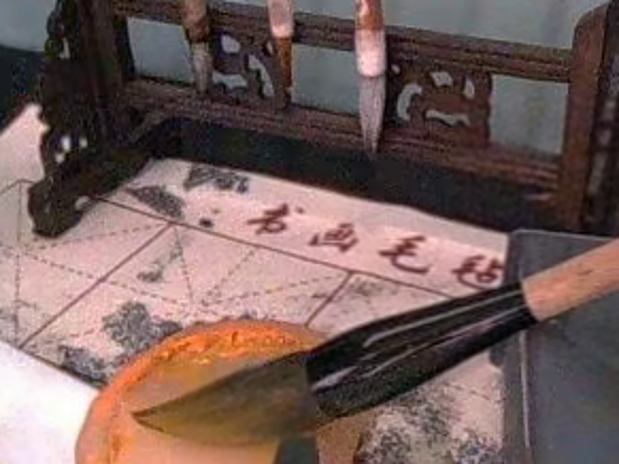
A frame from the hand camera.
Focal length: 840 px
What is the depth value of the spot at pixel (517, 335)?
a. 18 in
b. 10 in
b.
distance the spot at pixel (262, 428) and the spot at pixel (7, 190)
a. 18 in
b. 10 in
b.
please estimate depth for the spot at pixel (262, 428)
a. 6 in
b. 11 in
b.
Where along the depth axis is the spot at pixel (94, 88), counting from the camera?
a. 16 in
b. 31 in
c. 9 in
d. 5 in
a.
